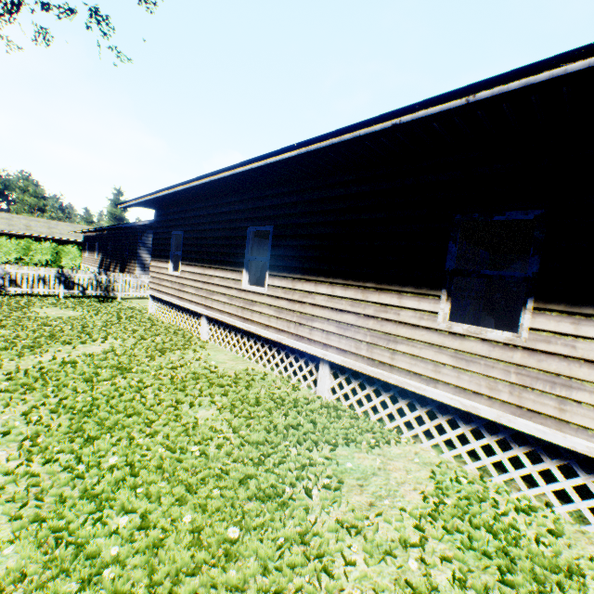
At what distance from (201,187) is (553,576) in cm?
892

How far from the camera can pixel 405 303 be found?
15.2 ft

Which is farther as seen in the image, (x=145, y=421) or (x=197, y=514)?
(x=145, y=421)

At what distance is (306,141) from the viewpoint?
4.41 meters

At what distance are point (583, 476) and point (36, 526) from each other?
5.40 metres

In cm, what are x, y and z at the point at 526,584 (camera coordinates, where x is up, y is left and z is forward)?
(-244, -195, 252)

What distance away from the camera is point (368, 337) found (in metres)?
5.09

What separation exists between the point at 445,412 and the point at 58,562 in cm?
444

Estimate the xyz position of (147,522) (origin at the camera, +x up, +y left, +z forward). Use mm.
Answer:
(-2013, 1341, 2656)

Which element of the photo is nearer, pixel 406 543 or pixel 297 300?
pixel 406 543

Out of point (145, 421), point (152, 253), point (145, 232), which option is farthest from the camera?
point (145, 232)

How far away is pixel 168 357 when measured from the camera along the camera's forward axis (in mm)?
7328

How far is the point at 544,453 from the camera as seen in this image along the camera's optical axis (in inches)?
137

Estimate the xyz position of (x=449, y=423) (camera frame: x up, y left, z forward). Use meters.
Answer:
(-2.28, -2.75, 5.35)

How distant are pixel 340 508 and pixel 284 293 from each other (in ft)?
14.0

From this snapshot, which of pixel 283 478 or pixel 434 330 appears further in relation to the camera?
pixel 434 330

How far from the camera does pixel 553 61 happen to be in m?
2.43

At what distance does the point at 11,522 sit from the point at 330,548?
277 cm

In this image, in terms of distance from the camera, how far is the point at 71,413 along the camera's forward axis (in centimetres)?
441

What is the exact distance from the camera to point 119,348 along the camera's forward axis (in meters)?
7.66

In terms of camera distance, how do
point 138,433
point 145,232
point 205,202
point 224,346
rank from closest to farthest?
point 138,433 → point 224,346 → point 205,202 → point 145,232

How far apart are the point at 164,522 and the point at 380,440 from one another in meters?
3.10

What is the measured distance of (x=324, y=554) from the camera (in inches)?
101
